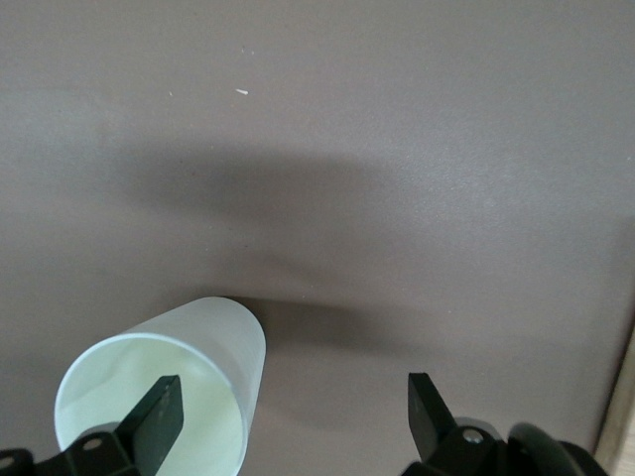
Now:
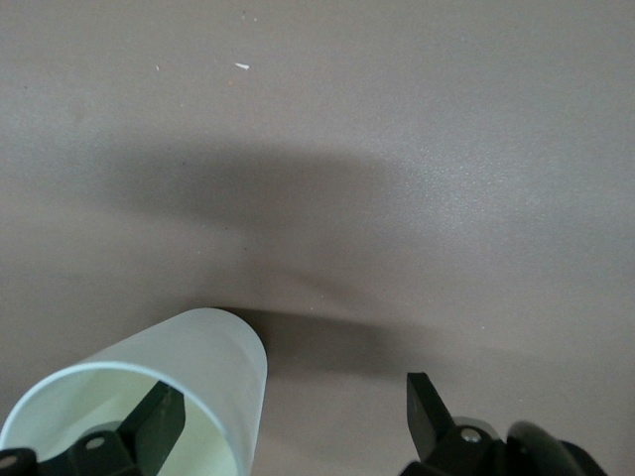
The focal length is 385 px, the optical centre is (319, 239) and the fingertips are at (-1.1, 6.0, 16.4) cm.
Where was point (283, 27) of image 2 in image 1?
[276, 59]
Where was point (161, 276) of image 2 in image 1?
[174, 269]
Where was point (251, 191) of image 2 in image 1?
[251, 197]
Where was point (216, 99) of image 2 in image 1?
[221, 120]
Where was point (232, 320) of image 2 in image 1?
[235, 308]
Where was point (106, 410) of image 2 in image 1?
[138, 372]
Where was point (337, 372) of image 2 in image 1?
[327, 350]
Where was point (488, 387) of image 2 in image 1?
[455, 362]
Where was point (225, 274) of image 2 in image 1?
[229, 267]
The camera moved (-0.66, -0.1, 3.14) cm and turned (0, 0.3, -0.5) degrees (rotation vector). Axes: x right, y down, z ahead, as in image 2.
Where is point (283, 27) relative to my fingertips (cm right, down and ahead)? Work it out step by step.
In image 1: (276, 59)
Lens distortion: small
Corrected for the turn = (276, 59) rotated by (0, -0.3, 0.5) degrees = (276, 59)
Shift in y = 59 - 27 = 32 px
Pixels from centre = 59 - 239 = -180 px
Depth = (focal length · move down - pixels from centre · move ahead) / shift = (385 · (-0.1) - (-180) · 3.14) / 32 = (-38.5 - (-565.2)) / 32 = 526.7 / 32 = 16.5 cm
Right of the camera = (x - centre x) · depth / focal length = (283 - 319) · 16.5 / 385 = -1.5 cm
Down from the camera = (y - centre y) · depth / focal length = (27 - 239) · 16.5 / 385 = -9.1 cm
From the fingertips = (right, down, depth) - fingertips = (-1.5, -9.1, 16.5) - (-1.1, 6.0, 16.4) = (-0.4, -15.1, 0.1) cm
Between the fingers? no
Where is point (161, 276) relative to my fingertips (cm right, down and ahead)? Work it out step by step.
In image 1: (174, 269)
Lens distortion: small, but the parallax is too slight for a reliable depth
Depth by eye ≈ 18.6 cm
Right of the camera = (x - centre x) · depth / focal length = (161 - 319) · 18.6 / 385 = -7.6 cm
Down from the camera = (y - centre y) · depth / focal length = (276 - 239) · 18.6 / 385 = 1.8 cm
From the fingertips = (right, down, depth) - fingertips = (-7.6, 1.8, 18.6) - (-1.1, 6.0, 16.4) = (-6.5, -4.2, 2.2) cm
Between the fingers? no
